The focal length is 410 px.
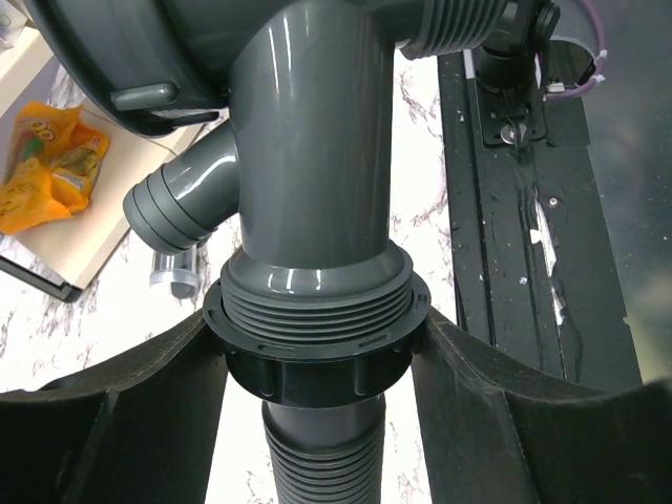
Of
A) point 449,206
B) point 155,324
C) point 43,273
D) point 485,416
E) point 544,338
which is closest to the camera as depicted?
point 485,416

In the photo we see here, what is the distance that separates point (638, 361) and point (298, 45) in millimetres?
432

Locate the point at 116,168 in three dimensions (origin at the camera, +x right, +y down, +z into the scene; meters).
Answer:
(-0.332, -0.132, 0.608)

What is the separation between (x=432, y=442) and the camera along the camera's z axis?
11.1cm

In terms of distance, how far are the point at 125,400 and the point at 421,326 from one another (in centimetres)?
7.7

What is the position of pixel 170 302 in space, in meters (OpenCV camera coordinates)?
(-0.219, 0.060, 0.533)

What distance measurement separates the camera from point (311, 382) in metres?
0.107

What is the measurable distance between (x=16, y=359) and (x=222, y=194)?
640 mm

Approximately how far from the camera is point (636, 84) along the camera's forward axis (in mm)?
473

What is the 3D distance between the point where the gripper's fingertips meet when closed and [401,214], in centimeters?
36.1

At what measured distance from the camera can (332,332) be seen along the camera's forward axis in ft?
0.339

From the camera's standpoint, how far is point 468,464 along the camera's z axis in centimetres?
8.0

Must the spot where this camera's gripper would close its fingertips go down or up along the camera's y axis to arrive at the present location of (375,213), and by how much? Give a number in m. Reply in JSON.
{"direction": "up", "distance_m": 0.030}

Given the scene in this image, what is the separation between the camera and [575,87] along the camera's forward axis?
0.492 metres

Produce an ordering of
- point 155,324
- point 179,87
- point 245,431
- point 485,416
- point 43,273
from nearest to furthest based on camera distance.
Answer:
point 485,416 → point 179,87 → point 245,431 → point 155,324 → point 43,273

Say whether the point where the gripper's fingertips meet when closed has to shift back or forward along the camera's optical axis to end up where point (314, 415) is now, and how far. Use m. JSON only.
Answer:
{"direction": "back", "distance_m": 0.023}

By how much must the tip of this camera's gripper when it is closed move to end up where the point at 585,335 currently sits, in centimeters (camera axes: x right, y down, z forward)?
(24.6, 5.8, 24.8)

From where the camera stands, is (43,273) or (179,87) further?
(43,273)

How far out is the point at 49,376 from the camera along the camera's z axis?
54.3cm

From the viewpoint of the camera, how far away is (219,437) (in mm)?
455

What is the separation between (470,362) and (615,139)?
49.0 centimetres

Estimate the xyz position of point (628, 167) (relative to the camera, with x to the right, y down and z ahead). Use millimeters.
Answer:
(315, -97, 443)

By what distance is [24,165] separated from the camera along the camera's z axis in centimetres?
54.7

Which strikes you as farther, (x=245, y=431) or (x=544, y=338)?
(x=245, y=431)

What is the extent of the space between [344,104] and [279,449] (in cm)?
11.1

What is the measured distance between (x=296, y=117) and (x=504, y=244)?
40.7 centimetres
